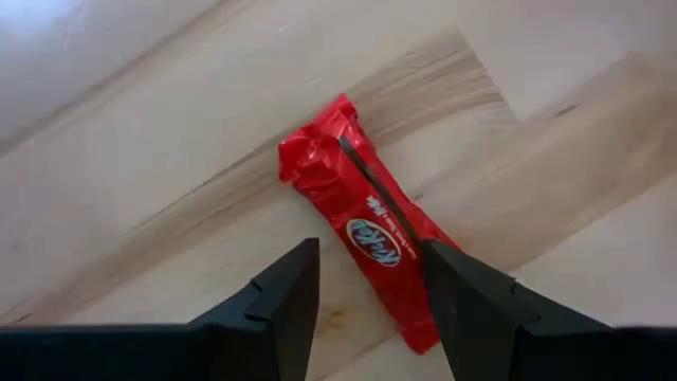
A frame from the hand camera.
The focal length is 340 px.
Q1. How long would a straight line from the red candy bar at (x=364, y=216) to the spot at pixel (x=551, y=178) be? Give it in centimetres. Number only.
A1. 7.1

Q2. How far away does the red candy bar at (x=364, y=216) sit from the point where this was shot? Give it in centimetres. Number only.
A2. 11.3

Q3. Please report the distance between the lens and the spot at pixel (x=383, y=170). Give it in centimetres. Number only.
A3. 11.5

Q4. I'm checking: the spot at pixel (x=391, y=313) further than 30 cm from the camera?
A4. No

Q5. Quick sanity check: the spot at pixel (x=376, y=123) more than 17 cm out from the camera?
A5. No

Q6. What distance separates the spot at pixel (x=643, y=125) from the camera? Give it in centimetres. Number only.
A6. 12.3

Q7. What's the distance between the spot at pixel (x=598, y=55) and the spot at pixel (x=376, y=123)? Give it in centimetres. Number only.
A7. 8.4

